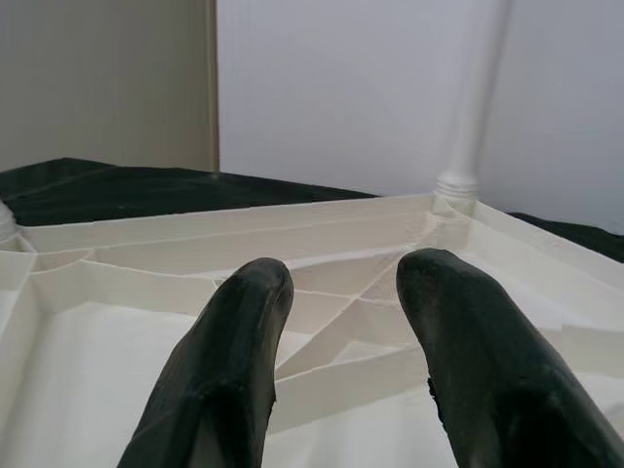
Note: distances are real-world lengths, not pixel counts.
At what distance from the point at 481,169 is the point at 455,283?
0.418 m

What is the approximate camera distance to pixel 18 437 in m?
0.191

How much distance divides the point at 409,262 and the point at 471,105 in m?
0.408

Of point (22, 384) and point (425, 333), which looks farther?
point (22, 384)

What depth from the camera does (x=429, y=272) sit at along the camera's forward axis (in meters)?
0.085

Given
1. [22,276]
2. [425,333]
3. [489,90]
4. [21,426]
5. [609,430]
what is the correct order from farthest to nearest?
[489,90] → [22,276] → [21,426] → [425,333] → [609,430]

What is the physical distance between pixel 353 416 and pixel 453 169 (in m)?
0.329

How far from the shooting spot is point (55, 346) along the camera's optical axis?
25.7 centimetres

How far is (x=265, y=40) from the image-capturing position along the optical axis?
515 mm

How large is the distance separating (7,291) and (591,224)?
0.559 m

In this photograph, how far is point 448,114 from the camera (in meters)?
0.453

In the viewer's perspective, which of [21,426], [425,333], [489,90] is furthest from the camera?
[489,90]

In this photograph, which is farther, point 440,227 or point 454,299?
point 440,227

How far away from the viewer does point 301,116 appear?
0.524m

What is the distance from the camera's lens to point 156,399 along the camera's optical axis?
2.50 inches

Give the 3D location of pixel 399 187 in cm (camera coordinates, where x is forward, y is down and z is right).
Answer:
(48.7, -5.0, 10.8)

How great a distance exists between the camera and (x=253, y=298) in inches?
2.92

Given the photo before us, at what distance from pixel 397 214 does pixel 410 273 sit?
40.6 centimetres

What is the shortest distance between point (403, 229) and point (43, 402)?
39.0cm

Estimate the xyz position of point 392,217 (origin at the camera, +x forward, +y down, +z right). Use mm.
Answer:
(491, -12, 101)

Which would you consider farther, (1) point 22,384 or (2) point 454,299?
(1) point 22,384

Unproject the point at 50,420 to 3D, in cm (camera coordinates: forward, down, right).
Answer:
(19.9, 9.9, -13.3)

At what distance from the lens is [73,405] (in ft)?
0.690
